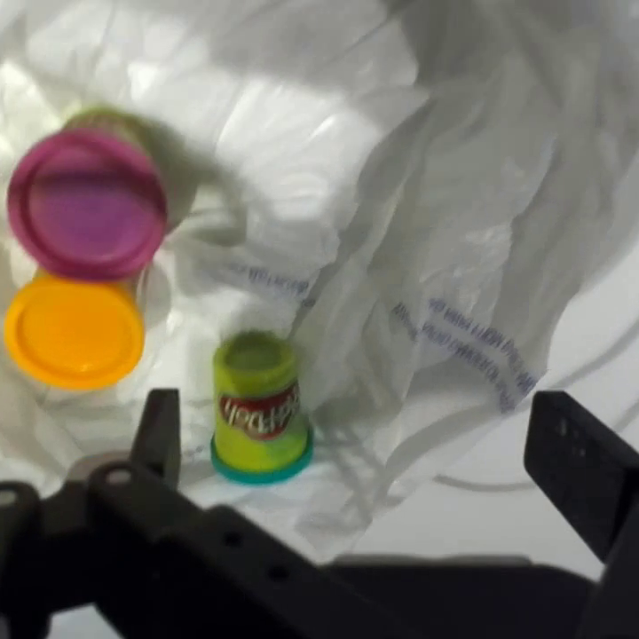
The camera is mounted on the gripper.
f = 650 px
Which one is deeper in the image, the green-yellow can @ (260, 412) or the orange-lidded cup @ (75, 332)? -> the green-yellow can
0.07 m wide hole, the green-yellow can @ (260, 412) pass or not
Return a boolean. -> true
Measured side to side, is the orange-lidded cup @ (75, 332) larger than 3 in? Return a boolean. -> false
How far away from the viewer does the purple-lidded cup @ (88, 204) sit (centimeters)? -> roughly 21.1 cm
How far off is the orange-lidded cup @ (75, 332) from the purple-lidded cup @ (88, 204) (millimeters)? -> roughly 52 mm
